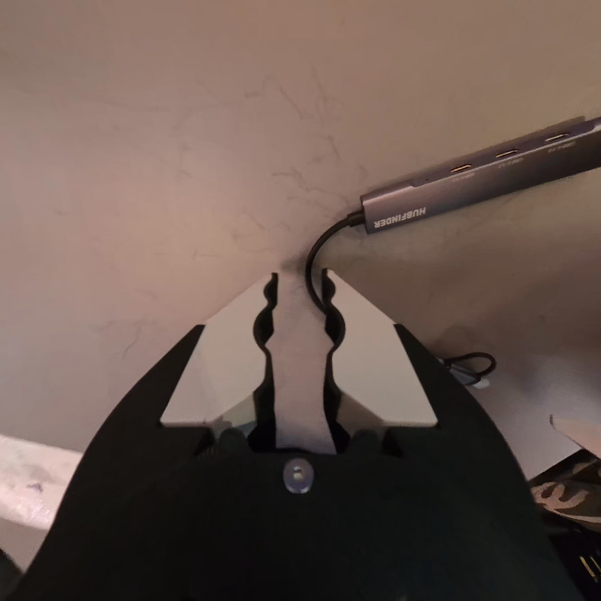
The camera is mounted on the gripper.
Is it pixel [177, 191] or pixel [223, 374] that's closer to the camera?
Pixel [223, 374]

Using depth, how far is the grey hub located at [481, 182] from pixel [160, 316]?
8.3 inches

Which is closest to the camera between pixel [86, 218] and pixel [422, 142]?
Pixel [422, 142]

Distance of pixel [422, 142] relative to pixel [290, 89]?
2.6 inches

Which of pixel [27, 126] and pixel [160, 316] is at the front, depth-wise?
Pixel [27, 126]

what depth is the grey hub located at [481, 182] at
4.6 inches

